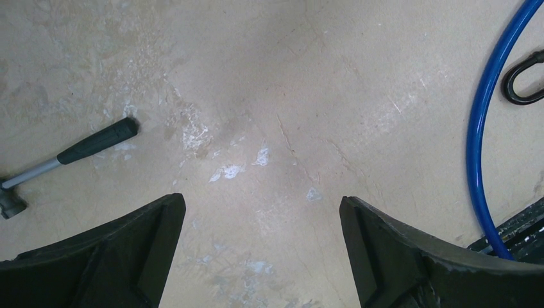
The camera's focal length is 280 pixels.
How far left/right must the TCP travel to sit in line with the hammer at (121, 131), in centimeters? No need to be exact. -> Measured left/right from the fingertips, the hammer at (121, 131) sits 14cm left.
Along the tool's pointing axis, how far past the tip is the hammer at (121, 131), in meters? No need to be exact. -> The axial distance from the jaws to the hammer at (121, 131) is 0.11m.
